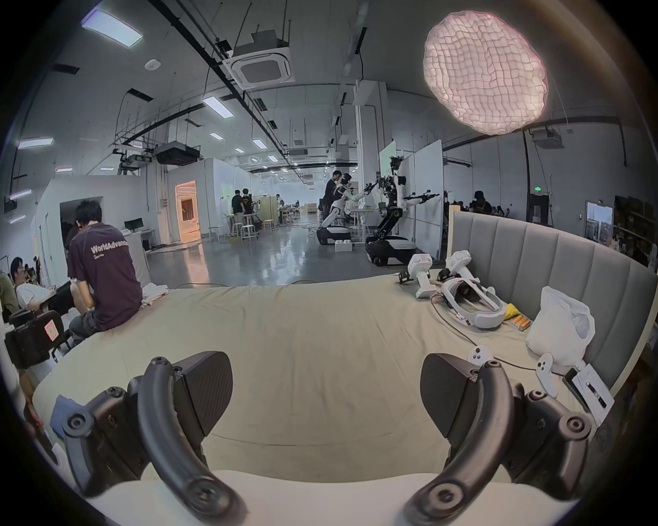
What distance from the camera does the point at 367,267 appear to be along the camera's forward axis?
104.79 inches

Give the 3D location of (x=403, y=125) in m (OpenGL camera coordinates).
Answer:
(2.665, 4.973, -5.525)

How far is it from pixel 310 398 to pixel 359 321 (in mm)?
333

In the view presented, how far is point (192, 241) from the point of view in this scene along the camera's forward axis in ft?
18.934

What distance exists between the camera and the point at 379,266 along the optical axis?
104.60 inches

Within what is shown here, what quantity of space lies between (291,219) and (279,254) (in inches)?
130.40

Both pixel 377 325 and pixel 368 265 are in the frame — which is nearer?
pixel 377 325

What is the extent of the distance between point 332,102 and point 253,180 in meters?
4.068

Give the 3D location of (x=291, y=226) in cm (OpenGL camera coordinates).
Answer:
(-130.4, 127.9, -659.6)

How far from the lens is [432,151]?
225.7cm

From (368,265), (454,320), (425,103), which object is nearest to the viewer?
(454,320)

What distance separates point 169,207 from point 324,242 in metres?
6.259

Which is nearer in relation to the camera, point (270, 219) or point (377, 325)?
point (377, 325)

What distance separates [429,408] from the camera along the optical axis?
73mm

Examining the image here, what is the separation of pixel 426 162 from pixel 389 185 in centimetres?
86.0

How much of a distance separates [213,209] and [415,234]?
627.8 centimetres

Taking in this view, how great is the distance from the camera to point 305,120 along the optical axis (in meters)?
6.024

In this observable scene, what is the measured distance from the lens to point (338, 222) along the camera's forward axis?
423.2 cm

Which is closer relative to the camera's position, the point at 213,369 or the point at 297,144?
the point at 213,369

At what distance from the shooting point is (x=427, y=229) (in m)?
2.814

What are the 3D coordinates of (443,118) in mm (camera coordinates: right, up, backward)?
(4247, 5401, -5099)

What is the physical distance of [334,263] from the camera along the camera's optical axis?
2933 millimetres

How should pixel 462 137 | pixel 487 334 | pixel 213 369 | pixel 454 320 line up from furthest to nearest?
1. pixel 462 137
2. pixel 454 320
3. pixel 487 334
4. pixel 213 369
